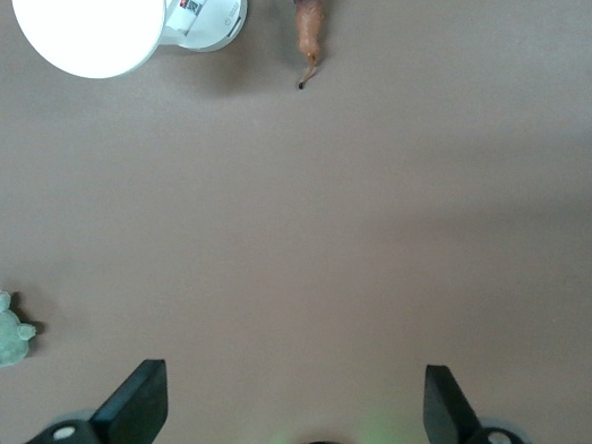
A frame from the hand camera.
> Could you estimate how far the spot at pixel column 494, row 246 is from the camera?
60.9 centimeters.
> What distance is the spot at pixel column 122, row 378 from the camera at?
71.2 centimeters.
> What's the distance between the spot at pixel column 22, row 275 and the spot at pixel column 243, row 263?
33.5 centimeters.
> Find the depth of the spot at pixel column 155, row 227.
64.0 centimeters.
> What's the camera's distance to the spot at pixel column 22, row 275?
67.6 centimeters.
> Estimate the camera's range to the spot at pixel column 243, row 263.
64.4 centimeters.
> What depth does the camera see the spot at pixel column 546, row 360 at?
64.8 centimeters.
